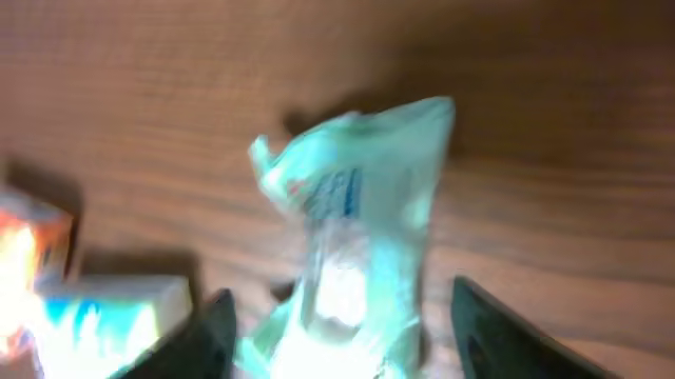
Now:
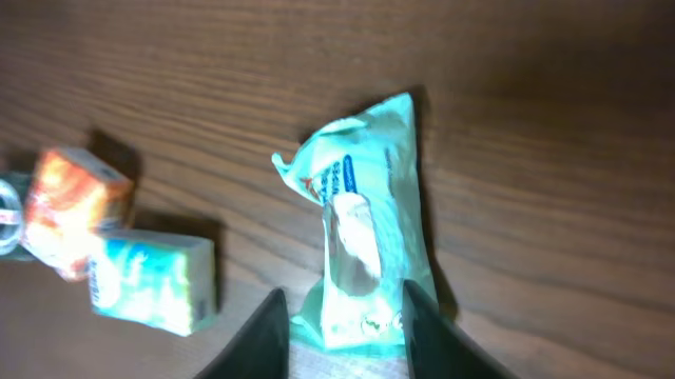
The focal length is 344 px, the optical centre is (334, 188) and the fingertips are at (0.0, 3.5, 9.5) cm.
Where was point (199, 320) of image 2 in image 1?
out of view
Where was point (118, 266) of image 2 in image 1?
[65, 334]
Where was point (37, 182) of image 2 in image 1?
out of view
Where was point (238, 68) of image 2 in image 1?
[189, 58]
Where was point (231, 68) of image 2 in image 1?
[180, 59]
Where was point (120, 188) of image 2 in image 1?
[57, 227]
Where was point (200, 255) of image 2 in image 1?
[173, 300]
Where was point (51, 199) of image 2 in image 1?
out of view
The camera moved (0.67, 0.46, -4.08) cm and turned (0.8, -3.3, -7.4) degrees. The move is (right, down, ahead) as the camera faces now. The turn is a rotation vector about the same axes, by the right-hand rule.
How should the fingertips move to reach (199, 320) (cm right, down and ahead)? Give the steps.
In image 1: out of view, so can't triangulate
Estimated depth ≈ 20.3 cm
Right of the camera = (x - centre x) × depth / focal length = (199 - 334) × 20.3 / 344 = -8.0 cm
Down from the camera = (y - centre y) × depth / focal length = (320 - 188) × 20.3 / 344 = 7.8 cm
From the fingertips = (right, down, depth) - fingertips = (-8.0, 7.8, 20.3) - (0.0, 3.5, 9.5) = (-8.0, 4.3, 10.8) cm
Between the fingers? no
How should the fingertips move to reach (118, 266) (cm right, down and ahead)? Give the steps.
In image 1: (65, 334)
Lens distortion: small
Corrected for the turn = (65, 334) rotated by (-0.8, 3.3, 7.4) degrees = (78, 300)
Parallax in x = 78 - 118 = -40 px
Pixels from centre = 78 - 334 = -256 px
Depth = (focal length × move right - pixels from centre × move ahead) / parallax = (344 × 0.67 - (-256) × (-4.08)) / (-40) = (230.48 - 1044.48) / (-40) = -814 / (-40) = 20.4 cm
Right of the camera ≈ -12.9 cm
Down from the camera ≈ 4.7 cm
From the fingertips = (right, down, depth) - fingertips = (-12.9, 4.7, 20.4) - (0.0, 3.5, 9.5) = (-12.9, 1.2, 10.9) cm
Between the fingers? no
